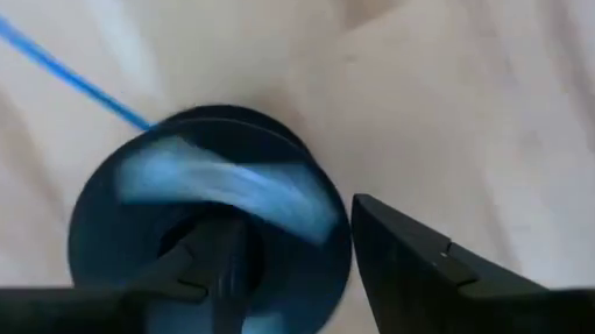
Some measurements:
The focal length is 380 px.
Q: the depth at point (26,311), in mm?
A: 32
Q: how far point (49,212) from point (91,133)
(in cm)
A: 2.7
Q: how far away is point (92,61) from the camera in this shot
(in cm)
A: 9.7
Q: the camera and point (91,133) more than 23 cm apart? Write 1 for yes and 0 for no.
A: 0
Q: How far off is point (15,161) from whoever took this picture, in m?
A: 0.100
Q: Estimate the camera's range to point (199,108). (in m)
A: 0.102
